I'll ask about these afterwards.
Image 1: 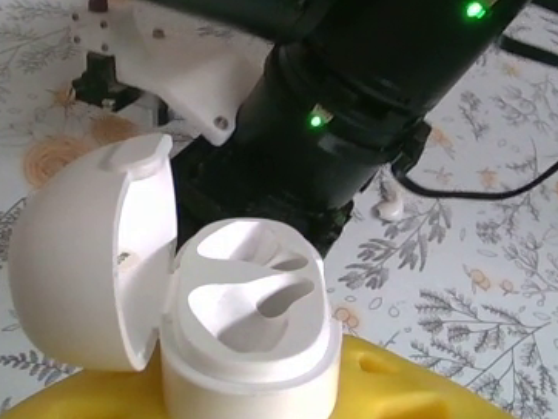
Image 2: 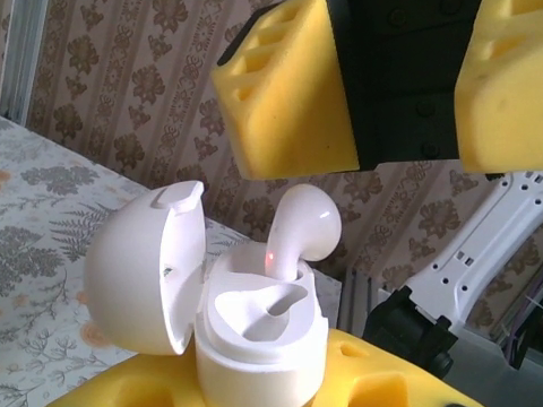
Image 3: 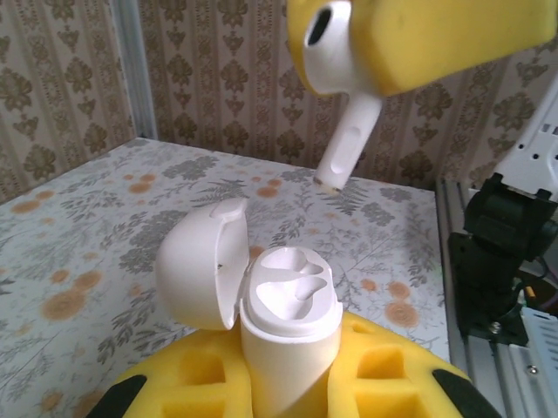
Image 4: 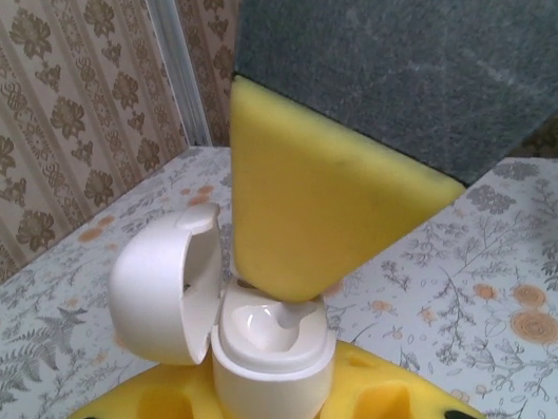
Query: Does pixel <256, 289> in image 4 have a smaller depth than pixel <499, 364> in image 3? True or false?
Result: True
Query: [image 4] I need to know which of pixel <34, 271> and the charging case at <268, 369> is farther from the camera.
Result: Pixel <34, 271>
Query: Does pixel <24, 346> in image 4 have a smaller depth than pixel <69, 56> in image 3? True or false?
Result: True
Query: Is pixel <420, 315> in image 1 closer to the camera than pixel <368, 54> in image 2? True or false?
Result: False
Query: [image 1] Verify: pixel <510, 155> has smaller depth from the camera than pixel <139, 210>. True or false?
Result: False
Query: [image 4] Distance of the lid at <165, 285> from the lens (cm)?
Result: 5.8 cm
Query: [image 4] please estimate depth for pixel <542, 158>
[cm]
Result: 62.2 cm
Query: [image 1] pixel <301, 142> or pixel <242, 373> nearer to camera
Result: Pixel <242, 373>
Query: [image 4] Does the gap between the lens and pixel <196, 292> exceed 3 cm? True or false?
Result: True
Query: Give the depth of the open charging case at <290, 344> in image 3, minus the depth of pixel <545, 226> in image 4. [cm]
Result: -42.8 cm
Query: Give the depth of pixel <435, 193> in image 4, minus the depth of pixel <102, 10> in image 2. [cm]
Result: -71.3 cm
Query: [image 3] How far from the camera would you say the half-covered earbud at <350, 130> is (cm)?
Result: 6.4 cm
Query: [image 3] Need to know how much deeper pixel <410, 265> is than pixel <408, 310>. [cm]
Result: 7.1 cm
